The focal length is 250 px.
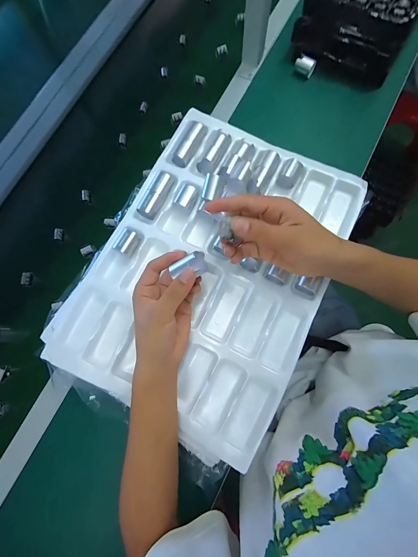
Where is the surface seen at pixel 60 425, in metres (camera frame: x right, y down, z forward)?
(-0.264, 0.260, 0.435)

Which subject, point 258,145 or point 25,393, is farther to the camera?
point 25,393

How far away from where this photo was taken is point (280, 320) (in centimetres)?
34.8

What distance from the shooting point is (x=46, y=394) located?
1.409 ft

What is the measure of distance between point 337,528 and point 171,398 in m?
0.201

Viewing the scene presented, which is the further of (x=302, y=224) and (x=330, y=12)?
(x=330, y=12)

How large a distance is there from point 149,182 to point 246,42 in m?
0.397

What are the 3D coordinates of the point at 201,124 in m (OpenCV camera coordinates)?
(-0.013, -0.252, 0.405)

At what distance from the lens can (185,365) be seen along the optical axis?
0.354 meters

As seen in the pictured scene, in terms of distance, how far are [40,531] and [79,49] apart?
3.060ft

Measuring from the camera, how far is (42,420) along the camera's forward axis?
42.7 cm

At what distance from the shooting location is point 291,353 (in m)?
0.337

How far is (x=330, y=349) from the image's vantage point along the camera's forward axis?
0.483 metres

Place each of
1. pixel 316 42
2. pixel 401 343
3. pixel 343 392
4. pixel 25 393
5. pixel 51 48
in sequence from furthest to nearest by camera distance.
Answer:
pixel 51 48 > pixel 316 42 > pixel 25 393 > pixel 343 392 > pixel 401 343

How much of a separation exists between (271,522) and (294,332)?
0.709 ft

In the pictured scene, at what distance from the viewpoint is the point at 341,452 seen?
0.262 m

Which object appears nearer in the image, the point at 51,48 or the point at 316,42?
the point at 316,42

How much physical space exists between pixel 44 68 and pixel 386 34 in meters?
0.977

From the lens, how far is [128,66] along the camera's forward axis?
0.539 metres

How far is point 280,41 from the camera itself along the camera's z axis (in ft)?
1.754

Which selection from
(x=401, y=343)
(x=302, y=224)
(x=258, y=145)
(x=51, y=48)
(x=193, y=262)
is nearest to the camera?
(x=302, y=224)

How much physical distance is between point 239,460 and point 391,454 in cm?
17.3

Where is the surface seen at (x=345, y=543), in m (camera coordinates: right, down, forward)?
(0.109, 0.213, 0.198)
